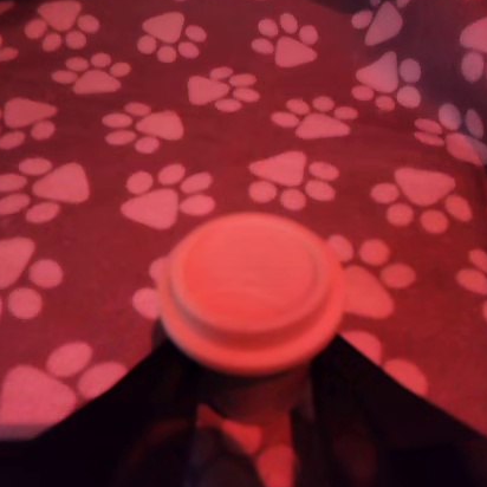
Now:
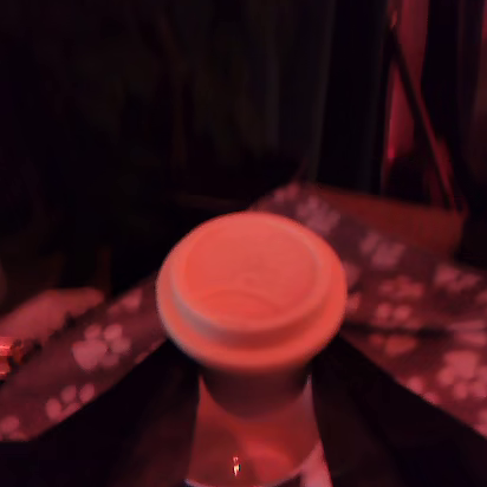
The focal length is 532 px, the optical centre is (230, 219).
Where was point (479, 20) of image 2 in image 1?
out of view
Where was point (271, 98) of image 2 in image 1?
out of view
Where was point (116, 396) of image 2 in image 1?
on the gripper
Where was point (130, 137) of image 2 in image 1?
out of view
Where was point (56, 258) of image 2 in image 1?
out of view
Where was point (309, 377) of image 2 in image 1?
on the gripper
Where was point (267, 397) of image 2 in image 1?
on the gripper
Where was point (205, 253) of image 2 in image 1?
moved
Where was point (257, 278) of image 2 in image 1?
moved
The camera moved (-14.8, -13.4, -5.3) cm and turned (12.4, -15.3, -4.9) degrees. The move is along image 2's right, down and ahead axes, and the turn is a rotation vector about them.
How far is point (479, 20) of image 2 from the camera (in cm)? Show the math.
Same point in image 1: out of view, so can't triangulate
Depth by eye ≈ 150.0 cm
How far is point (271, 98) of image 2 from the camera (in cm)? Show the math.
Same point in image 1: out of view, so can't triangulate
Depth by eye ≈ 73.0 cm
